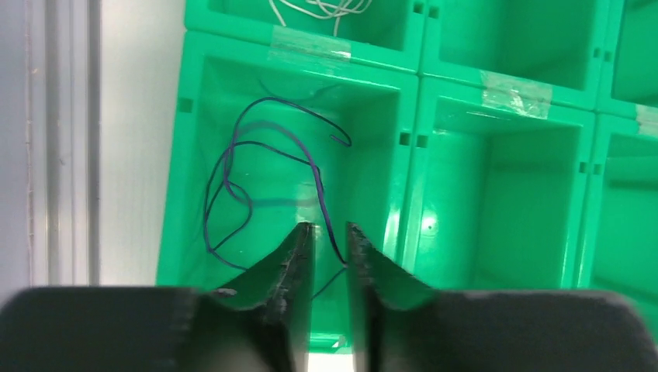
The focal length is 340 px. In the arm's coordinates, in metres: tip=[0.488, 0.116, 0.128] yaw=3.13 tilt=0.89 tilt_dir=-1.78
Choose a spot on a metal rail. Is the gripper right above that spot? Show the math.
Metal rail: at (62, 139)
Going straight down, the gripper lands at: (300, 212)
Offset right in the picture ≈ -0.168 m
Offset up in the picture ≈ 0.053 m
Picture right, in the arm's axes = (cos(yaw), sin(yaw)) = (cos(3.13), sin(3.13)) = (-1.000, 0.012)
Picture up, in the arm's axes = (-sin(yaw), cos(yaw)) = (-0.012, -1.000)
Move = offset right × picture right + offset up × picture up = -0.168 × (-1.000, 0.012) + 0.053 × (-0.012, -1.000) = (0.167, -0.055) m
New position = tip + move = (0.488, 0.116) + (0.167, -0.055) = (0.655, 0.061) m
Distance to move = √(0.167² + (-0.055)²) = 0.176 m
Lined up (within 0.02 m)? 0.176 ≥ 0.02, so no
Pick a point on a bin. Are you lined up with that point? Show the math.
Bin: at (411, 155)
Going straight down, the gripper lands at: (300, 212)
Offset right in the picture ≈ 0.052 m
Offset up in the picture ≈ 0.037 m
Picture right, in the arm's axes = (cos(yaw), sin(yaw)) = (cos(3.13), sin(3.13)) = (-1.000, 0.012)
Picture up, in the arm's axes = (-sin(yaw), cos(yaw)) = (-0.012, -1.000)
Move = offset right × picture right + offset up × picture up = 0.052 × (-1.000, 0.012) + 0.037 × (-0.012, -1.000) = (-0.052, -0.036) m
New position = tip + move = (0.488, 0.116) + (-0.052, -0.036) = (0.436, 0.080) m
Distance to move = √((-0.052)² + (-0.036)²) = 0.063 m
Lined up (within 0.02 m)? 0.063 ≥ 0.02, so no
